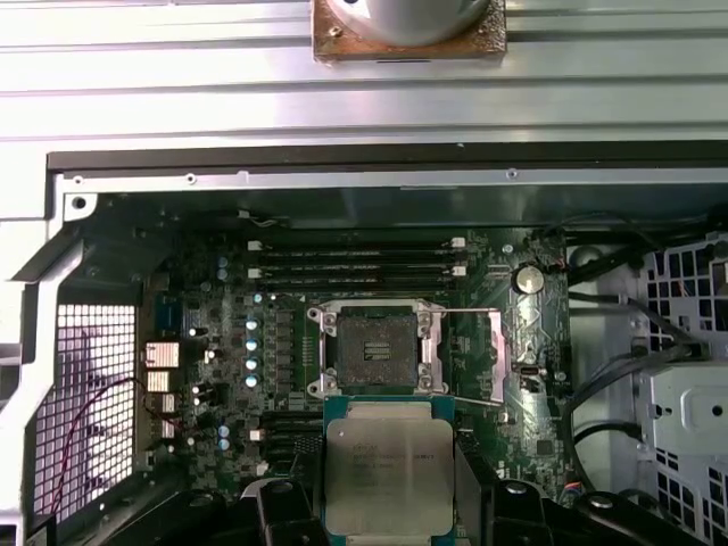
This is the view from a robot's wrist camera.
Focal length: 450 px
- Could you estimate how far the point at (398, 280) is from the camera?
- 336 millimeters
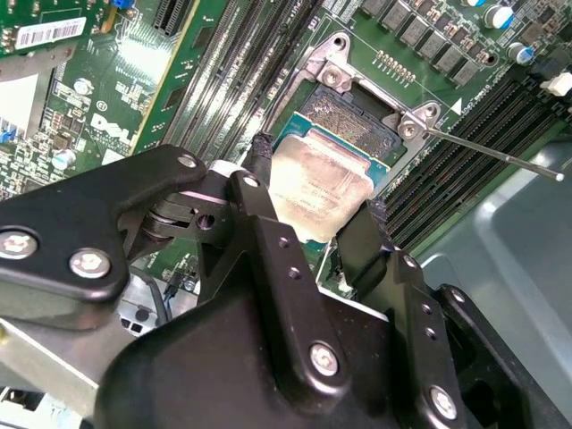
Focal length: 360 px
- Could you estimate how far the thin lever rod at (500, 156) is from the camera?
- 130 millimeters
